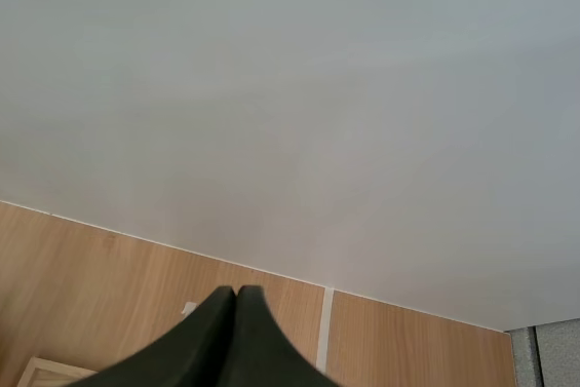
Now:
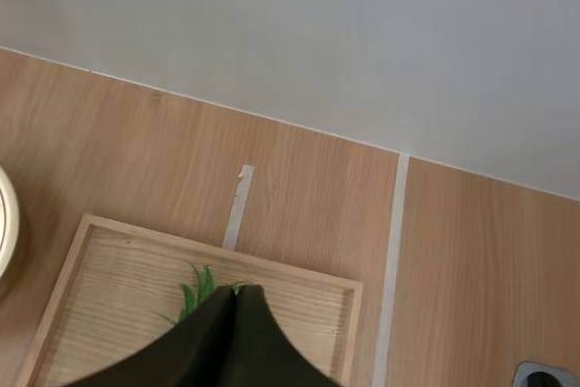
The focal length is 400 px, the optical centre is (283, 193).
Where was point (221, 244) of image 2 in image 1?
hidden
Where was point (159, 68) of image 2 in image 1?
[115, 218]
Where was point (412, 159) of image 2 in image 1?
[336, 293]
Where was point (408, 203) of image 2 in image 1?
[332, 334]
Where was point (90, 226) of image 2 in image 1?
[36, 369]
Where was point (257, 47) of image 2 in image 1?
[200, 215]
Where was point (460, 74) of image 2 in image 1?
[361, 243]
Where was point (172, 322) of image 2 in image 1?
out of view
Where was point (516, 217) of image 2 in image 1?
[426, 343]
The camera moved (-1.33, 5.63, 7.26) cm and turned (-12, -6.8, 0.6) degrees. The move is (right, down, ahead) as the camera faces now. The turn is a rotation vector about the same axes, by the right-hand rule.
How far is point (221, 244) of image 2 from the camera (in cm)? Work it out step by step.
In image 1: hidden, so can't triangulate
Depth by eye: about 38.4 cm
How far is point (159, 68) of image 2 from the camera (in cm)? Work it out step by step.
In image 1: (115, 218)
Lens distortion: small
Without the rotation = (115, 218) rotated by (12, 6.8, -0.6) degrees = (167, 136)
Parallax in y = 136 - 68 = 68 px
Pixels from centre = 136 - 193 = -57 px
Depth = (focal length * move down - pixels from centre * move ahead) / parallax = (400 * 5.63 - (-57) * 7.26) / 68 = (2252 - (-413.82)) / 68 = 2665.82 / 68 = 39.2 cm
